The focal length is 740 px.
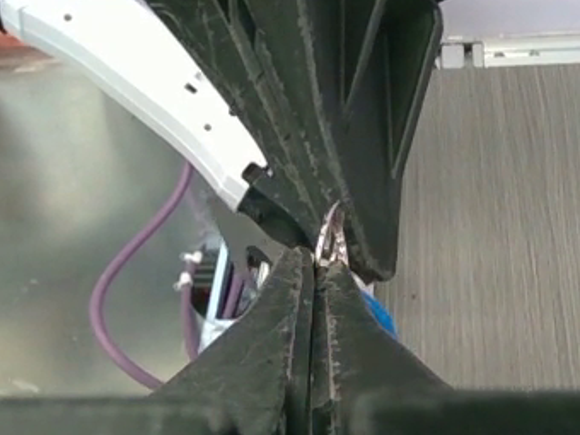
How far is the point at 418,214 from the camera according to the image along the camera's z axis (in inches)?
23.35

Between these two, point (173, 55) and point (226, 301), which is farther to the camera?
point (226, 301)

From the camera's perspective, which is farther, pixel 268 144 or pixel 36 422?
pixel 268 144

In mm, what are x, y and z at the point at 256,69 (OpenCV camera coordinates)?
(-7, -33, 166)

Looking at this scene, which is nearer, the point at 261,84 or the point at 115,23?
the point at 261,84

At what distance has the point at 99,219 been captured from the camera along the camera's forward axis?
2.142 feet

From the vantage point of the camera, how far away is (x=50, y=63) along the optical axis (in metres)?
0.788

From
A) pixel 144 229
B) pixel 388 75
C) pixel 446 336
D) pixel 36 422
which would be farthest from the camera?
pixel 144 229

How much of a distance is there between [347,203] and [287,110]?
25 millimetres

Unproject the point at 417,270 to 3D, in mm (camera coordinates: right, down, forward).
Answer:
(98, 40, 563)

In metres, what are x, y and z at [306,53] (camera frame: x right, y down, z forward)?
(0.004, -0.035, 0.158)

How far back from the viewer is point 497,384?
501mm

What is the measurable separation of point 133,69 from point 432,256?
0.867ft

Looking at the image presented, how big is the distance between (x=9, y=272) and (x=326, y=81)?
53.9cm

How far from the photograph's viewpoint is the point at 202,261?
0.604 metres

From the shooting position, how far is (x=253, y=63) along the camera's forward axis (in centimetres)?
16.6

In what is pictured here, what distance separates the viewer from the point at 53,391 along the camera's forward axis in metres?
0.564

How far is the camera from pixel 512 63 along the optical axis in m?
0.688

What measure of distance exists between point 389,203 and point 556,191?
0.445m

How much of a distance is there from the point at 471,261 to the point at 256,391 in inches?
19.57

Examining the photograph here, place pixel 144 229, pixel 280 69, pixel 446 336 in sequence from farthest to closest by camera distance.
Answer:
1. pixel 144 229
2. pixel 446 336
3. pixel 280 69

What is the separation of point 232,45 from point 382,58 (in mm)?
47

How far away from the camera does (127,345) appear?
0.576 meters
